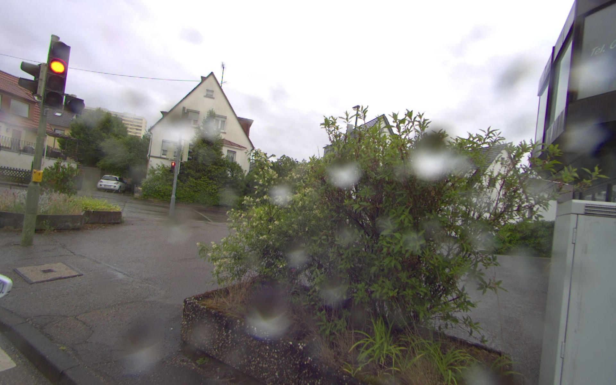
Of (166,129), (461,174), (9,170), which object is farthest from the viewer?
(166,129)

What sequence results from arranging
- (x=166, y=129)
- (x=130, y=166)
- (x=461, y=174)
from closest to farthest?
(x=461, y=174) → (x=166, y=129) → (x=130, y=166)

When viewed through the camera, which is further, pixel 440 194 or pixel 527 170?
pixel 527 170

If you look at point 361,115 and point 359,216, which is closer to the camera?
point 359,216

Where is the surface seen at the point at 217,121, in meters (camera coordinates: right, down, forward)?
(-7.43, -6.15, 25.43)

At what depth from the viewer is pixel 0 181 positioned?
20.8 m

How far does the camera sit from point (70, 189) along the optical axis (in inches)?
318

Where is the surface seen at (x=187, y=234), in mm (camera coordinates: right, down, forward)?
(-3260, 850, 8494)

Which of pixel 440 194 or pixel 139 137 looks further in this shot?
pixel 139 137

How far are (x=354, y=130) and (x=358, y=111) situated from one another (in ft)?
0.47

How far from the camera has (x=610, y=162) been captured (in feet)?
28.3

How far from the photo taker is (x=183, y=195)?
2387 cm

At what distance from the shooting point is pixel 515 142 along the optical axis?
2.43 meters

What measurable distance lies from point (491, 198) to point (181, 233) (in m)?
8.04

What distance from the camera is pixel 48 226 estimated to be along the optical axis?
21.6ft

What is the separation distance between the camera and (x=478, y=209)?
2.48 metres

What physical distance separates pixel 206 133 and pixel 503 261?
1094 inches

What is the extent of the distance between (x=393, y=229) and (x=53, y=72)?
6.25 m

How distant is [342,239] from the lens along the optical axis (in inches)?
105

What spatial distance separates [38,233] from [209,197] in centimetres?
1829

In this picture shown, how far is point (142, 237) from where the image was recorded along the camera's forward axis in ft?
24.0

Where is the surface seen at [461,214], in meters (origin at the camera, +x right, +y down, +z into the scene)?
(1.08, 0.09, 2.25)

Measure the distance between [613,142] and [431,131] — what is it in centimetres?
812
